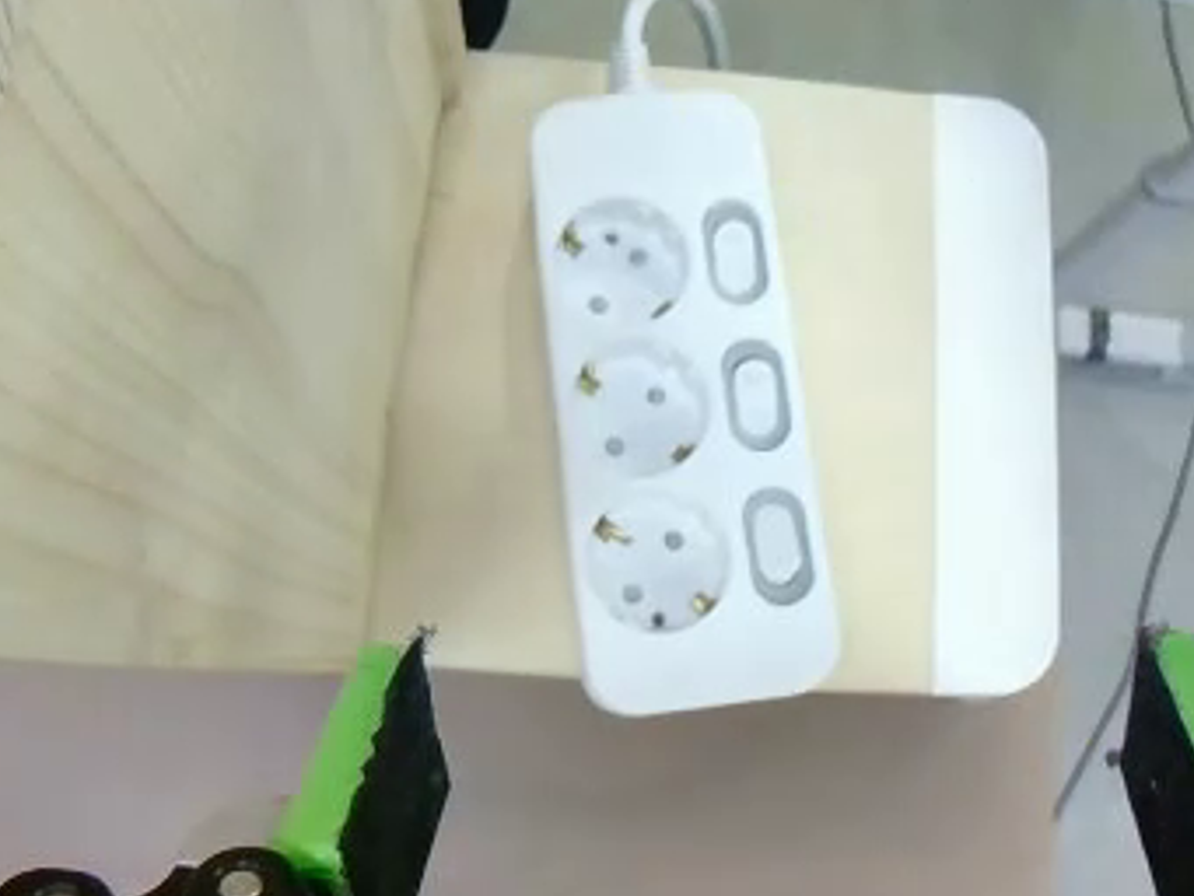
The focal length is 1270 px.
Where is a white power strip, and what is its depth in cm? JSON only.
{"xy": [691, 484], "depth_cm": 33.9}
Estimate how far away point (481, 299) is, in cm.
38.6
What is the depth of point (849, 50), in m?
1.554
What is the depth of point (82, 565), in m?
0.139
